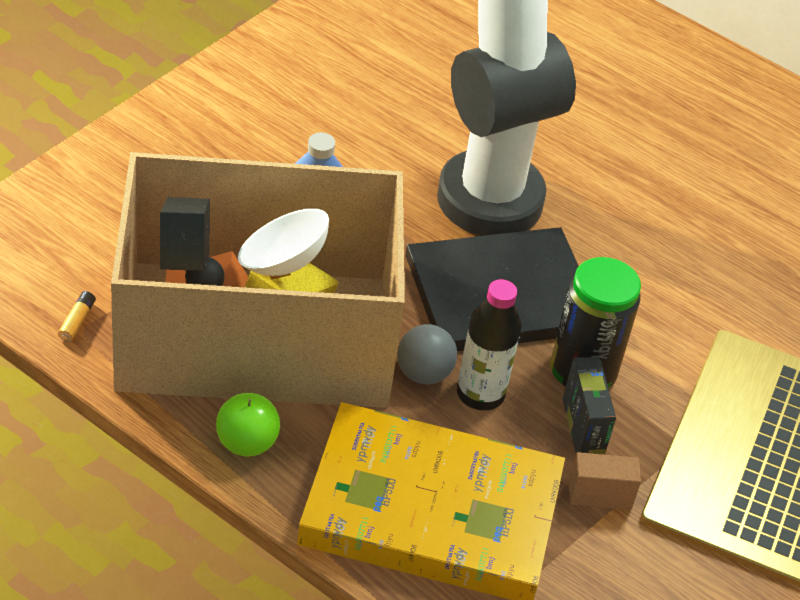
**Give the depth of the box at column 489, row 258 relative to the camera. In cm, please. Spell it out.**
two hundred three centimetres

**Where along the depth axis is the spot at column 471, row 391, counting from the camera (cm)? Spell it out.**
one hundred eighty-eight centimetres

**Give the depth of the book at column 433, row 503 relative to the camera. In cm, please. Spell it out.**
one hundred seventy-five centimetres

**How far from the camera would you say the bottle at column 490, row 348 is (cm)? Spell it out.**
one hundred eighty-two centimetres

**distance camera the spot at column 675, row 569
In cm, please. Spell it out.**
one hundred seventy-seven centimetres

